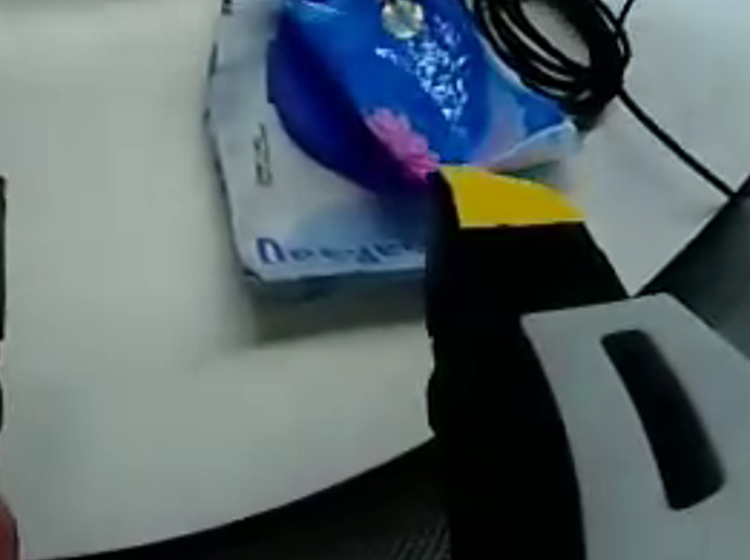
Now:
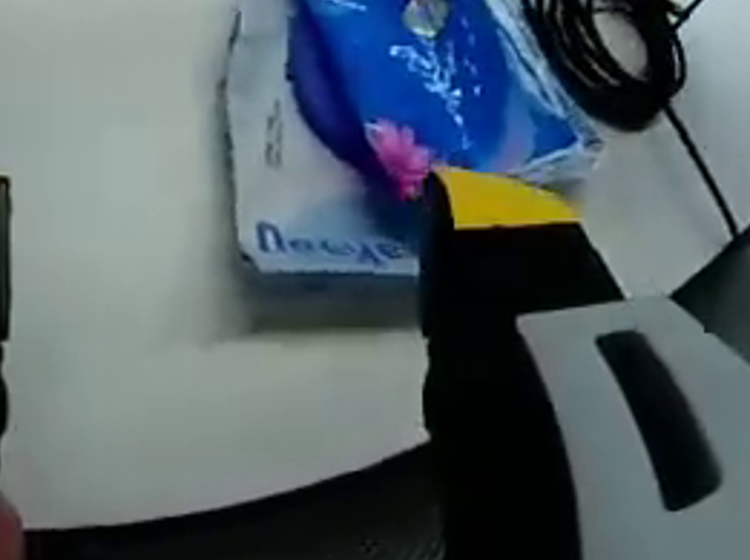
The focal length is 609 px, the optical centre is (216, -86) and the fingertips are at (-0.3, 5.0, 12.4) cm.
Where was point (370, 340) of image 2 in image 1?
[375, 337]
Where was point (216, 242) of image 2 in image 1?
[218, 262]
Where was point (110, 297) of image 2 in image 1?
[121, 324]
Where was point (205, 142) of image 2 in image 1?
[196, 170]
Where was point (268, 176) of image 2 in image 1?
[261, 195]
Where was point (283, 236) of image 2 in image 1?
[282, 248]
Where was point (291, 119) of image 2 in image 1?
[277, 139]
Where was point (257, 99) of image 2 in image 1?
[242, 124]
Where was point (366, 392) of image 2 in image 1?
[372, 393]
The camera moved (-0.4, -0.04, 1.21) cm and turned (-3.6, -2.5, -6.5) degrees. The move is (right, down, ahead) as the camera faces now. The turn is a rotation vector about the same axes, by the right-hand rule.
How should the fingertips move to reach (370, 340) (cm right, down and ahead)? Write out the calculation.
Same point in image 1: (375, 337)
Lens distortion: too large to triangulate
Estimated depth ≈ 15.3 cm
Right of the camera ≈ 4.9 cm
Down from the camera ≈ 13.4 cm
From the fingertips = (right, down, depth) - fingertips = (4.9, 13.4, 15.3) - (-0.3, 5.0, 12.4) = (5.2, 8.4, 2.9) cm
Between the fingers? no
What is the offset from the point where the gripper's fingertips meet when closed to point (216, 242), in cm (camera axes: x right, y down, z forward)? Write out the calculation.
Same point in image 1: (218, 262)
Lens distortion: too large to triangulate
Estimated depth ≈ 17.4 cm
Right of the camera ≈ 0.0 cm
Down from the camera ≈ 10.5 cm
From the fingertips = (right, down, depth) - fingertips = (0.0, 10.5, 17.4) - (-0.3, 5.0, 12.4) = (0.3, 5.5, 5.0) cm
Between the fingers? no
